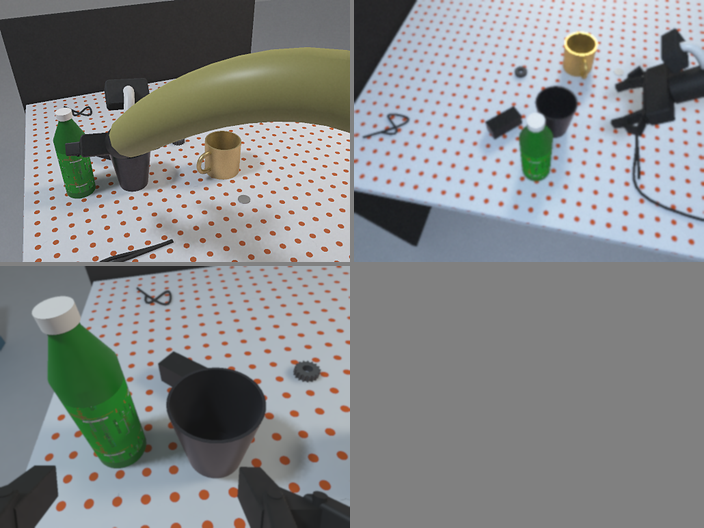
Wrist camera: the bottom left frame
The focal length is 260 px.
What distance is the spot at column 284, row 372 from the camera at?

Maybe 38.5 cm.

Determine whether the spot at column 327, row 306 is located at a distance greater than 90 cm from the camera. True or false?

False.

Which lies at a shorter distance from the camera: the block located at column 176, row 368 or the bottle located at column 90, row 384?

It looks like the bottle is nearer.

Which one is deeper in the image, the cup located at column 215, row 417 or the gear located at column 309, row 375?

The gear sits farther back.

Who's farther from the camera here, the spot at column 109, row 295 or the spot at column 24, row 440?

The spot at column 24, row 440 is further away.

